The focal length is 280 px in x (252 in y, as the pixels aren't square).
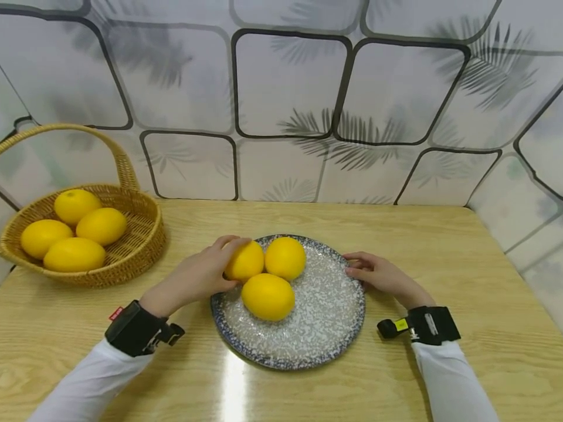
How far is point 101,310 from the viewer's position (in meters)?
0.477

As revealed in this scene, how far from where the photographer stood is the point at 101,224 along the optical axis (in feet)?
1.692

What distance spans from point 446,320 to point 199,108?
566 mm

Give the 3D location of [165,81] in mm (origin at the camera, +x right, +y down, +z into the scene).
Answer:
(-203, -251, 490)

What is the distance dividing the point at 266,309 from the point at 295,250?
12.5cm

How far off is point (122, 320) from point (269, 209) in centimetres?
40.3

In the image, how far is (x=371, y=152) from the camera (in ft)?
1.962

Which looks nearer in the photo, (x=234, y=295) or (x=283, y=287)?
(x=283, y=287)

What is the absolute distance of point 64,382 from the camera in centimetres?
30.9

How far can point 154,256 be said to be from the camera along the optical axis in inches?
21.26

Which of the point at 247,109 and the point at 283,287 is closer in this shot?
the point at 283,287

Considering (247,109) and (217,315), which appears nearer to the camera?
(217,315)

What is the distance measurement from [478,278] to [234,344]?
0.495 meters

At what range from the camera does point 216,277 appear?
0.425 metres

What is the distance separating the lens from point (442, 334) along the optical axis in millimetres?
401

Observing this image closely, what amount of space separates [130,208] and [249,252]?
1.026 ft

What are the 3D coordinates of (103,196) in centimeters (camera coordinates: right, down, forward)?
(-39.0, -3.5, 61.2)

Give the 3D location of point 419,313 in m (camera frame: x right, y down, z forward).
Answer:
(0.209, 0.173, 0.429)

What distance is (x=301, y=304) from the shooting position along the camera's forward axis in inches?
19.72

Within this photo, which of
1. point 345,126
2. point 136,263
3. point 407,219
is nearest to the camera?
point 136,263

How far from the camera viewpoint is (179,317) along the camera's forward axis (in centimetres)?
48.0

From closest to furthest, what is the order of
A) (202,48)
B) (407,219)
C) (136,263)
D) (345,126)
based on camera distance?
(202,48) → (136,263) → (345,126) → (407,219)

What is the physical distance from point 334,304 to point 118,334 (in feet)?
1.107
